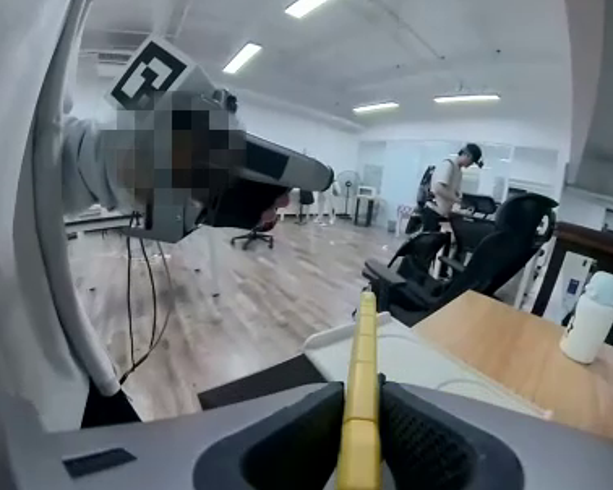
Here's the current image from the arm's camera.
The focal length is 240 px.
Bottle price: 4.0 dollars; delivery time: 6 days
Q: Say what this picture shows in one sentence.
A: A wide-angle view of a bright office-like room shows a gripper holding a yellow stick-like object, with a wooden table, black chairs and a standing person beyond it.
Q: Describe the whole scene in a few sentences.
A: The gripper's dark fingers hold a long yellow object at the bottom of the view, next to a wooden table with a white tray-like item and a pale bottle on it. On the left is another device with a black-and-white square marker, partly hidden by a pixelated patch. Behind them is a white room with a wood-look floor, ceiling lights, black office chairs and a person in a dark cap and light top.
Q: Estimate depth: the point at pixel (x=359, y=406). Measure in meters.
A: 0.09
Q: whats closer to the camera the surface at (x=535, y=146) or the point at pixel (x=420, y=367)
A: point at pixel (x=420, y=367)
Q: Which is closer to where the photo was taken from, the surface at (x=467, y=117) or the surface at (x=529, y=64)?
A: surface at (x=529, y=64)
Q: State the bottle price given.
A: The bottle price is 4.0 dollars.
